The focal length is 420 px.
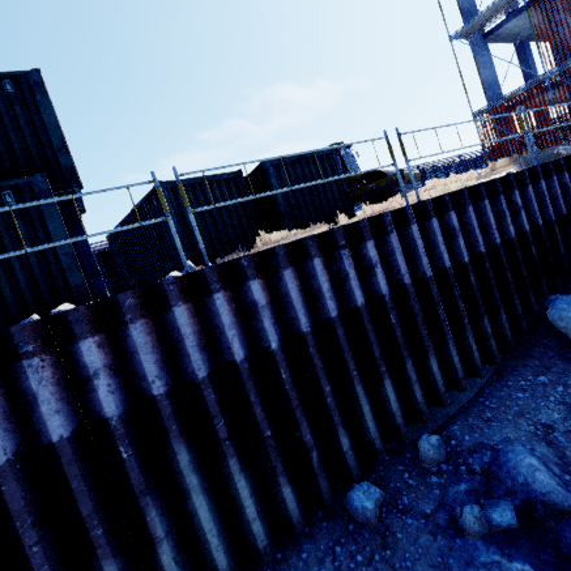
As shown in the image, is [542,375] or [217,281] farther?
[542,375]

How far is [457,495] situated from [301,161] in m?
9.60

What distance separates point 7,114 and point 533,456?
11210 millimetres

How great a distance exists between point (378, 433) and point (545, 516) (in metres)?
2.31

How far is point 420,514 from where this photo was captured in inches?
206

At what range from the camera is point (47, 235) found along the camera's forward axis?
8.02 meters

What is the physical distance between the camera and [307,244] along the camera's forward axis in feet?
19.5

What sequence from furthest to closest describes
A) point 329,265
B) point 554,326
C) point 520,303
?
1. point 520,303
2. point 554,326
3. point 329,265

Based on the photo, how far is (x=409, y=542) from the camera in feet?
16.4

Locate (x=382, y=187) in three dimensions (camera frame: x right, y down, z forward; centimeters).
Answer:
(378, -379, 1564)

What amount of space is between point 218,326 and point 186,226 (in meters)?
6.28

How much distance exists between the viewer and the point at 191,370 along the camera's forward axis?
5.20 metres

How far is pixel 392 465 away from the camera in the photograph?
19.6 feet

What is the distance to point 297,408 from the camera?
18.6 feet

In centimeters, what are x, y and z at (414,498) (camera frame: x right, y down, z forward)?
(173, 280, 543)

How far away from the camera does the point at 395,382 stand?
6543 millimetres

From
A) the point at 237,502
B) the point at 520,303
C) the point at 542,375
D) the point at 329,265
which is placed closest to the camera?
the point at 237,502

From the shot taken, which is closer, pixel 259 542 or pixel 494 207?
pixel 259 542

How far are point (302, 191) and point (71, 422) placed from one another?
8.98 meters

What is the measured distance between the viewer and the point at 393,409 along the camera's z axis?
20.7ft

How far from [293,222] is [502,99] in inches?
569

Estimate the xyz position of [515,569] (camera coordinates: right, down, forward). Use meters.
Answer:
(2.48, 3.03, 4.31)
